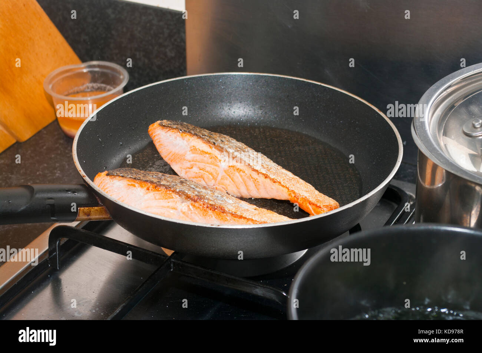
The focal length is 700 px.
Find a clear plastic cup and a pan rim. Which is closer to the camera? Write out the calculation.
Clear plastic cup: pixel (83, 91), depth ≈ 79.8 cm
Pan rim: pixel (240, 226), depth ≈ 49.2 cm
Compare the depths: 49.2 < 79.8
Closer to the camera: pan rim
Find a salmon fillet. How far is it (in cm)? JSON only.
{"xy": [180, 198], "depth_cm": 55.8}
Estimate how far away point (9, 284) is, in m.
0.570
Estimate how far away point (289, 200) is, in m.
0.602
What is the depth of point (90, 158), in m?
0.626
